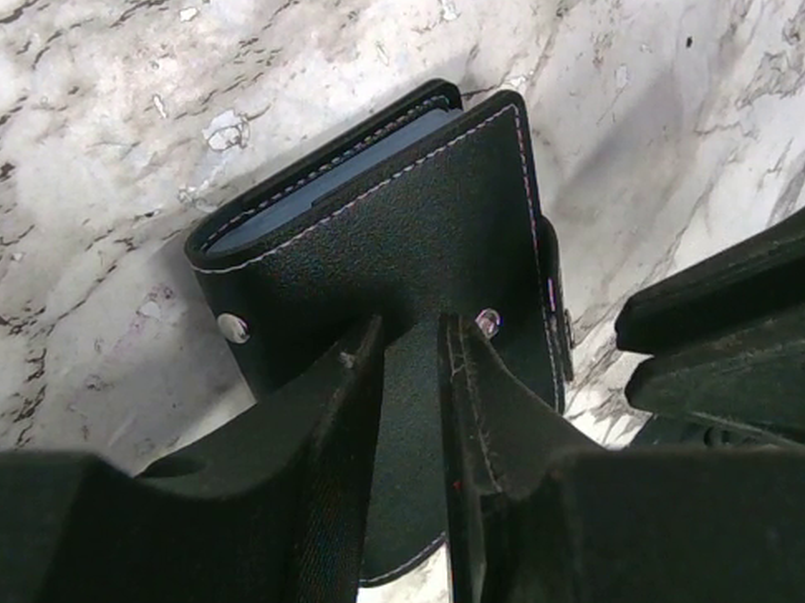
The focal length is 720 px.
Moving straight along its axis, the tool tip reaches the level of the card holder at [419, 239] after 0.015m.
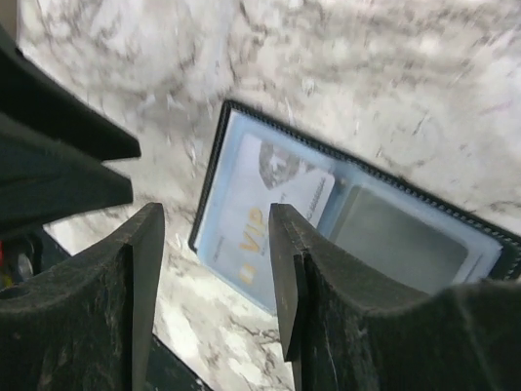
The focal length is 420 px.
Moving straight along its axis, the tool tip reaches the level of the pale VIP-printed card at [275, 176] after 0.049m.
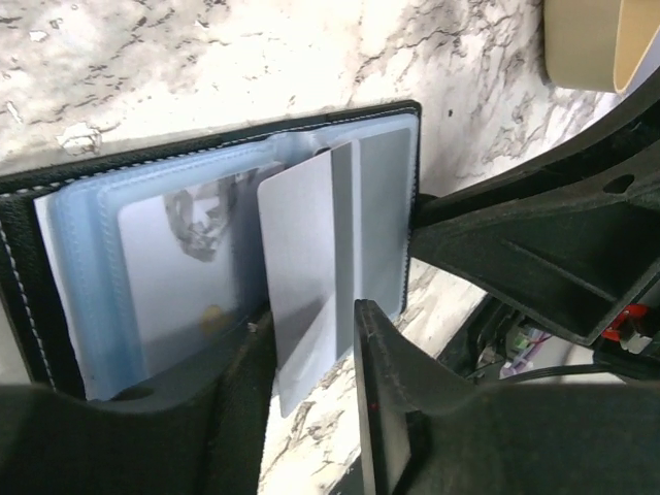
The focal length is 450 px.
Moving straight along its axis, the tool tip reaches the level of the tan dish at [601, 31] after 0.166m.
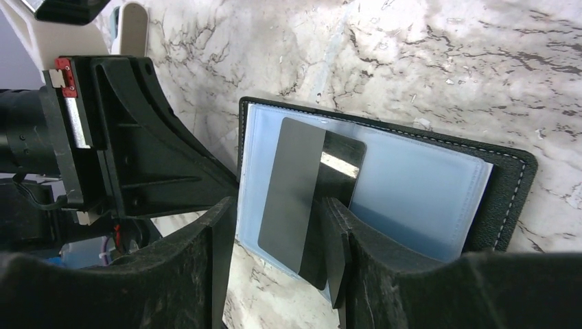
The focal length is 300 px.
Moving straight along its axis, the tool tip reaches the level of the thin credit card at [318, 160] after 0.021m.
